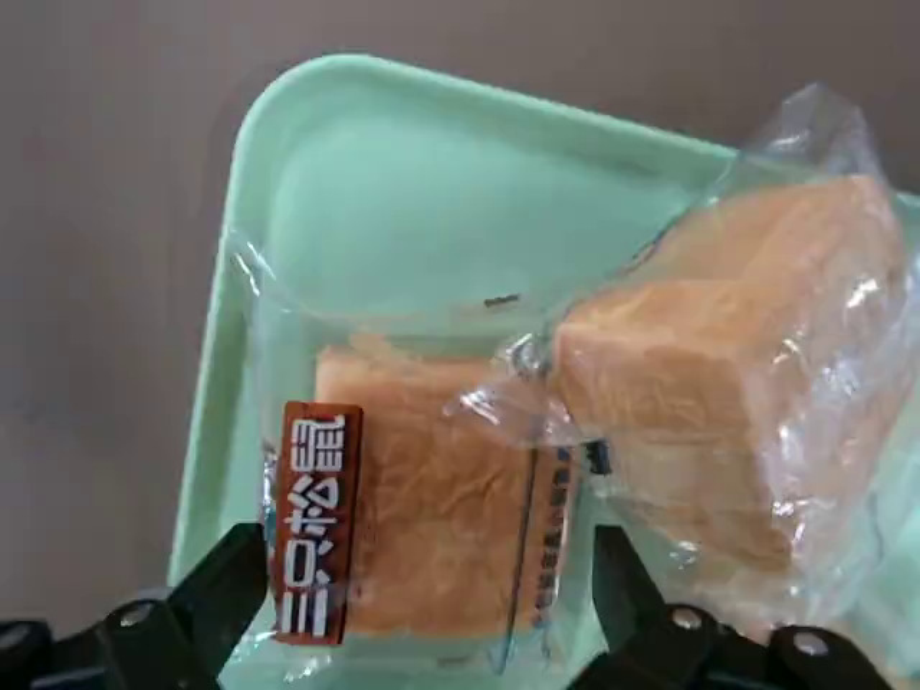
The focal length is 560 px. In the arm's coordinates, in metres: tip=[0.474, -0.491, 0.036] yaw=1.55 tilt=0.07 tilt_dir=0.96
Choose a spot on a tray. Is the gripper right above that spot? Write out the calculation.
Tray: at (449, 190)
Spot straight below the gripper: (432, 533)
Offset right in the image ~ 0.006 m
Offset up in the image ~ 0.097 m
Image right, in the arm's axes = (cos(yaw), sin(yaw)) = (cos(1.55), sin(1.55)) = (0.021, 1.000)
Image up, in the arm's axes = (-sin(yaw), cos(yaw)) = (-1.000, 0.021)
Move = offset right * image right + offset up * image up = 0.006 * (0.021, 1.000) + 0.097 * (-1.000, 0.021) = (-0.097, 0.008) m
Goal = tip + move = (0.474, -0.491) + (-0.097, 0.008) = (0.377, -0.483) m
Length of the move = sqrt((-0.097)**2 + 0.008**2) = 0.097 m
Lined up (within 0.02 m)? 0.097 >= 0.02, so no
